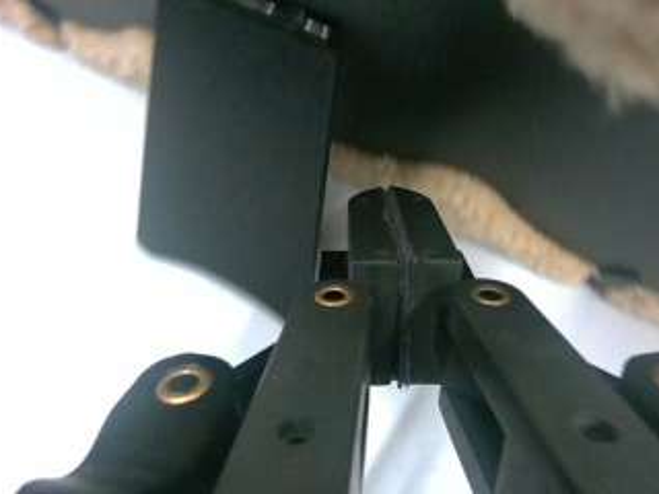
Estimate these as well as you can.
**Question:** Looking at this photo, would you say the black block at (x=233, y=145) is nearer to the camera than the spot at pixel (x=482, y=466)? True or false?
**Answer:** false

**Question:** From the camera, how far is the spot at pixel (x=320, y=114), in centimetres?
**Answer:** 10.5 centimetres

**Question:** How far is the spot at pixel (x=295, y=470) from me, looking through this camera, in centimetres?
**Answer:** 4.8 centimetres

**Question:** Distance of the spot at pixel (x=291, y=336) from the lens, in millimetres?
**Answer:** 70 millimetres

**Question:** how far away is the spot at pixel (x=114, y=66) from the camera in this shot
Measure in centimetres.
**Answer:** 15.8 centimetres

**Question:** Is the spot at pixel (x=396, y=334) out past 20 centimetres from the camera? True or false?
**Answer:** false

